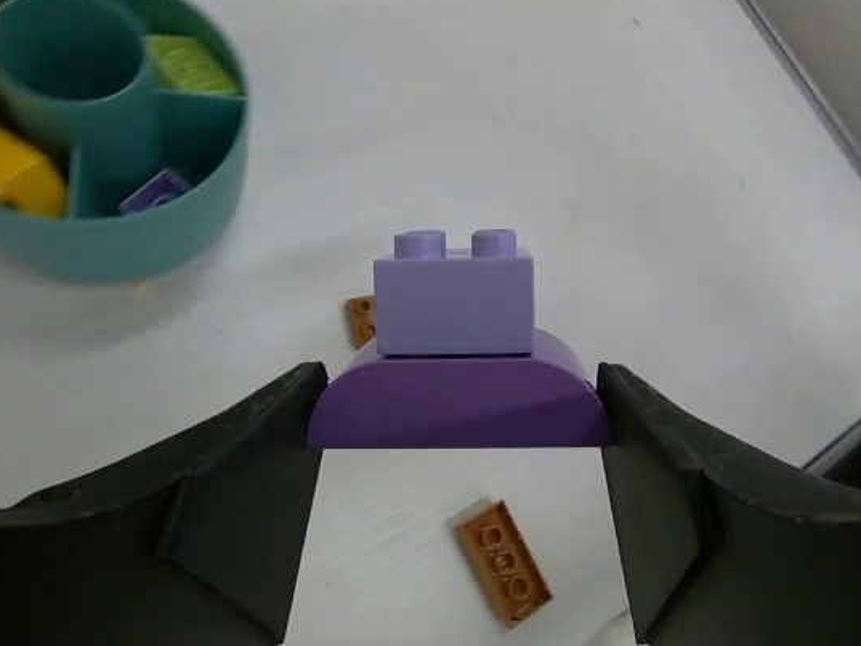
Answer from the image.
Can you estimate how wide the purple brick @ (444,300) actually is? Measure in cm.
2.1
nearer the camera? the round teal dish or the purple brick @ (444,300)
purple brick
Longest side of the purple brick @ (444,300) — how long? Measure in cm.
3.1
